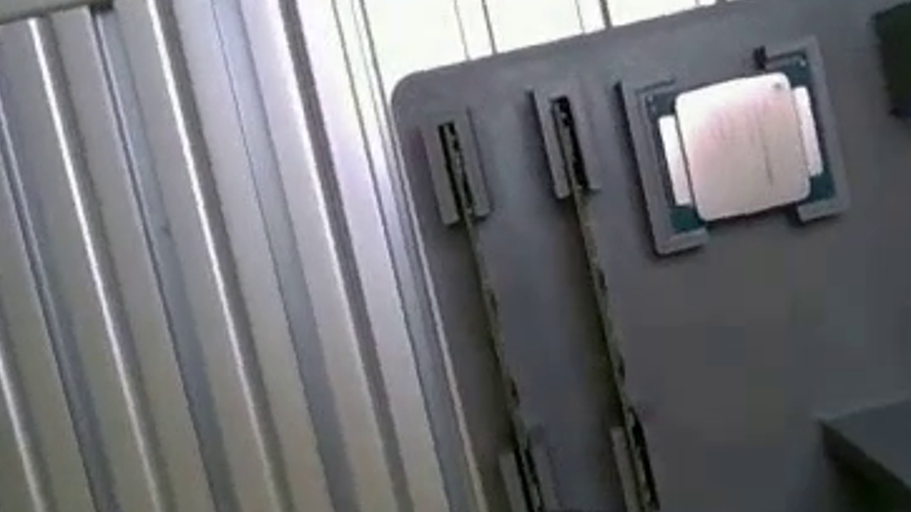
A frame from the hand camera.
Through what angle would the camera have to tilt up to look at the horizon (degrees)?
About 86 deg.
